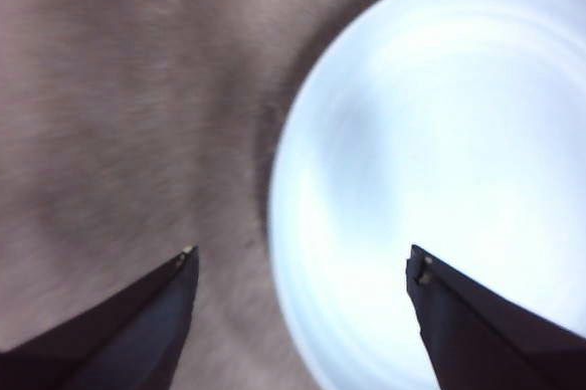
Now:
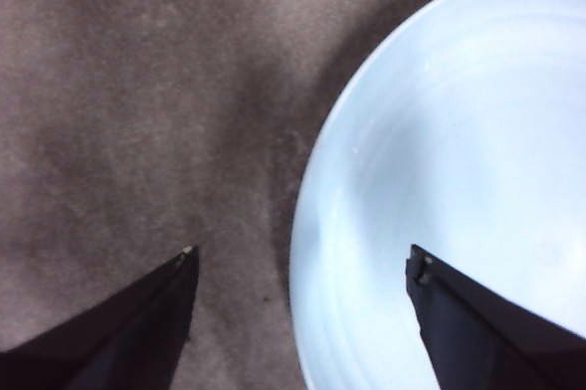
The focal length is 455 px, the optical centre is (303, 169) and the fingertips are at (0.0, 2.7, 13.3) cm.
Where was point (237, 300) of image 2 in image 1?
[223, 246]
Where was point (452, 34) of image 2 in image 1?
[403, 26]
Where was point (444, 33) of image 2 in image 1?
[397, 25]
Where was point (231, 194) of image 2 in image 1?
[220, 155]
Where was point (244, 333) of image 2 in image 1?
[229, 273]
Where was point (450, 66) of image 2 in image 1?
[401, 53]
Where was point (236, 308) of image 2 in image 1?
[222, 252]
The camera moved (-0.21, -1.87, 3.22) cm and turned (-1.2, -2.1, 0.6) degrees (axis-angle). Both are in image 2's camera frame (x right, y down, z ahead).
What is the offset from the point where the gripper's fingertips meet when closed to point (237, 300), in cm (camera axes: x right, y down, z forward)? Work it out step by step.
Same point in image 1: (223, 246)
Lens distortion: small
With the camera's turn undone = (223, 246) rotated by (1.2, 2.1, -0.6) degrees = (241, 237)
Parallax in y = 237 − 300 = -63 px
Pixels from centre = 237 − 169 = 68 px
Depth = (focal length × move down − pixels from centre × move ahead) / parallax = (455 × (-1.87) − 68 × 3.22) / (-63) = (-850.85 − 218.96) / (-63) = -1069.81 / (-63) = 17.0 cm
Right of the camera = (x − centre x) × depth / focal length = (237 − 303) × 17.0 / 455 = -2.5 cm
Down from the camera = (y − centre y) × depth / focal length = (300 − 169) × 17.0 / 455 = 4.9 cm
Offset = (right, down, depth) − fingertips = (-2.5, 4.9, 17.0) − (0.0, 2.7, 13.3) = (-2.5, 2.2, 3.7) cm
Between the fingers? no
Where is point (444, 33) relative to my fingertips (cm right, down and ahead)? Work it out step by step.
Same point in image 1: (397, 25)
Lens distortion: small
With the camera's turn undone = (397, 25) rotated by (1.2, 2.1, -0.6) degrees = (414, 12)
Parallax in x = 414 − 444 = -30 px
Pixels from centre = 414 − 303 = 111 px
Depth = (focal length × move right − pixels from centre × move ahead) / parallax = (455 × (-0.21) − 111 × 3.22) / (-30) = (-95.55 − 357.42) / (-30) = -452.97 / (-30) = 15.1 cm
Right of the camera = (x − centre x) × depth / focal length = (444 − 303) × 15.1 / 455 = 4.7 cm
Down from the camera = (y − centre y) × depth / focal length = (33 − 169) × 15.1 / 455 = -4.5 cm
Offset = (right, down, depth) − fingertips = (4.7, -4.5, 15.1) − (0.0, 2.7, 13.3) = (4.7, -7.2, 1.8) cm
Between the fingers? no
